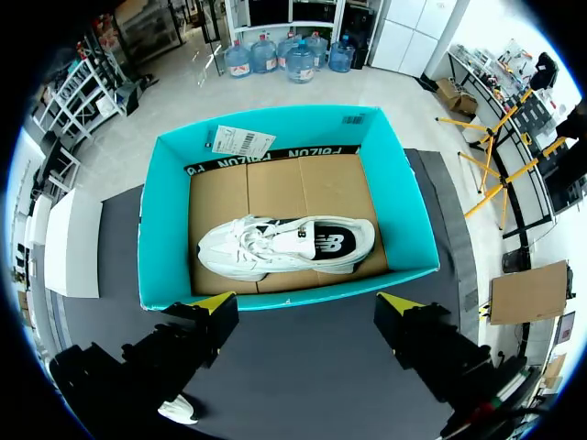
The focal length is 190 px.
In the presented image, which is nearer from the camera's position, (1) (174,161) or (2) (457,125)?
(1) (174,161)

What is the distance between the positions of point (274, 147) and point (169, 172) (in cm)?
21.4

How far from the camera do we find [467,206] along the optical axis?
1278mm

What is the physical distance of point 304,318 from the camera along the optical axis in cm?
32.3

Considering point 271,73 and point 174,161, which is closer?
point 174,161

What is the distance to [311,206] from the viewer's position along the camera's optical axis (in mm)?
379

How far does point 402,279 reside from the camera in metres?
0.203

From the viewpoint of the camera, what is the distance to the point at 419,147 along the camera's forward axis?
143.7 cm

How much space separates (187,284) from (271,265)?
0.639 feet

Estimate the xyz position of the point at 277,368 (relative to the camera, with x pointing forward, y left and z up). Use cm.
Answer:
(29.2, 5.7, -27.2)

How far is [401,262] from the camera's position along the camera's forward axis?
301mm

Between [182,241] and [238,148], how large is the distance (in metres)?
0.211

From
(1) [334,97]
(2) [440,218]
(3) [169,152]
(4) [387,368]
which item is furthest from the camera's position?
(1) [334,97]

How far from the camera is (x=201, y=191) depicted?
1.211 feet

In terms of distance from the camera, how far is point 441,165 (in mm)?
449

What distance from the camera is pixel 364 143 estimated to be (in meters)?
0.368

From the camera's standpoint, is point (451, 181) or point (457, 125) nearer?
point (451, 181)

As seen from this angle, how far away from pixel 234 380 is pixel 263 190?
405mm

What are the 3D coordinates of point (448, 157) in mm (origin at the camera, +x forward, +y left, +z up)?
(1438, -1399, 677)

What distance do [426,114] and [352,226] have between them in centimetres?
225.4

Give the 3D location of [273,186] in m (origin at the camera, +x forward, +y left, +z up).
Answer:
(0.384, 0.068, 0.080)

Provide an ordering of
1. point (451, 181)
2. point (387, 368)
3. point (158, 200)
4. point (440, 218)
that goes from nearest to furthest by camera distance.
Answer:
point (158, 200), point (387, 368), point (440, 218), point (451, 181)

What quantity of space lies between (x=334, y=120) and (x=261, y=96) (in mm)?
1658
